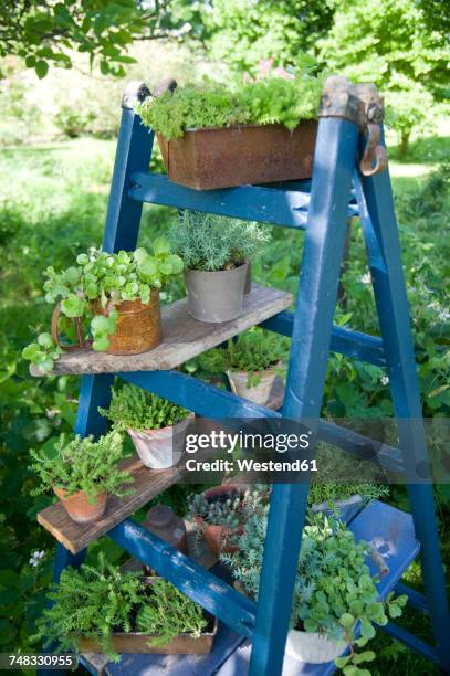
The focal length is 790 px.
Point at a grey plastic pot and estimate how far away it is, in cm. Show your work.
Location: (216, 293)
Endpoints: (188, 302), (244, 284)
Size in the image = √((244 − 188)² + (302 − 284)²) = 59 px
Actual size ≈ 9.7 cm
Distance from the camera = focal length × actual size ÷ size in the image = 790 × 9.7 ÷ 59 = 129.9 cm
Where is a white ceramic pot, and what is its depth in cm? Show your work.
Location: (160, 444)
Endpoints: (138, 454), (192, 416)
Size in the image = √((192 − 138)² + (454 − 416)²) = 66 px
Actual size ≈ 11.9 cm
Distance from the camera = focal length × actual size ÷ size in the image = 790 × 11.9 ÷ 66 = 142.4 cm
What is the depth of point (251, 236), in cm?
132.7
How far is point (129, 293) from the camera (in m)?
1.19
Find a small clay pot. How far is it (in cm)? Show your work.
Location: (220, 532)
Endpoints: (218, 556), (222, 485)
Size in the image = √((222 − 218)² + (556 − 485)²) = 71 px
Actual size ≈ 13.3 cm
Distance from the camera = focal length × actual size ÷ size in the image = 790 × 13.3 ÷ 71 = 148.0 cm
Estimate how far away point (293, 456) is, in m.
1.11
